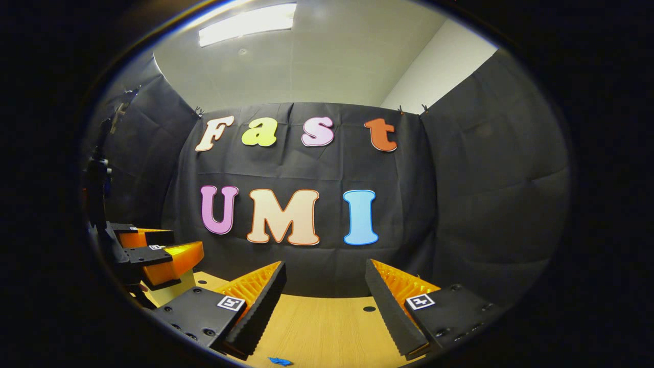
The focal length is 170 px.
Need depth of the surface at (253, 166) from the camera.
874 mm

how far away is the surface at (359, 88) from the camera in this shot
2069 mm

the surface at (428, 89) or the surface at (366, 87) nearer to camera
the surface at (428, 89)

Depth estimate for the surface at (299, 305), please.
593 mm

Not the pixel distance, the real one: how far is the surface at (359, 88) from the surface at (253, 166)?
2244 mm

